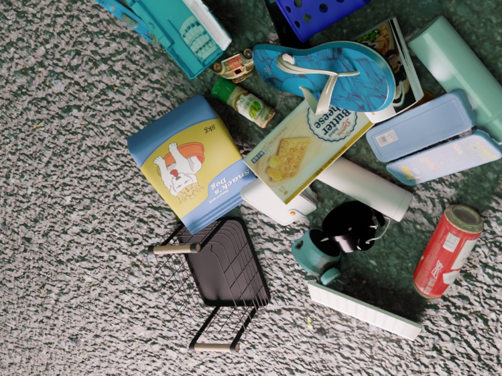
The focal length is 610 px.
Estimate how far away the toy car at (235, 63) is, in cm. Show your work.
Edge pixels: (211, 68), (252, 50)
Actual size ≈ 7.3 cm
Apparent size = √((252 - 211)² + (68 - 50)²) = 45 px
Depth = focal length · actual size / apparent size = 610 · 7.3 / 45 = 99.0 cm
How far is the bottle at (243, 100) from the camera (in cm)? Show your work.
Edge pixels: (215, 83), (271, 120)
Actual size ≈ 11.5 cm
Apparent size = √((271 - 215)² + (120 - 83)²) = 67 px
Depth = focal length · actual size / apparent size = 610 · 11.5 / 67 = 104.7 cm
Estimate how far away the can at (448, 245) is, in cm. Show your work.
Edge pixels: (470, 207), (425, 297)
Actual size ≈ 16.8 cm
Apparent size = √((470 - 425)² + (297 - 207)²) = 101 px
Depth = focal length · actual size / apparent size = 610 · 16.8 / 101 = 101.5 cm
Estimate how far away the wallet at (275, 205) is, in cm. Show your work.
Edge pixels: (240, 195), (316, 207)
Actual size ≈ 13.6 cm
Apparent size = √((316 - 240)² + (207 - 195)²) = 77 px
Depth = focal length · actual size / apparent size = 610 · 13.6 / 77 = 107.7 cm
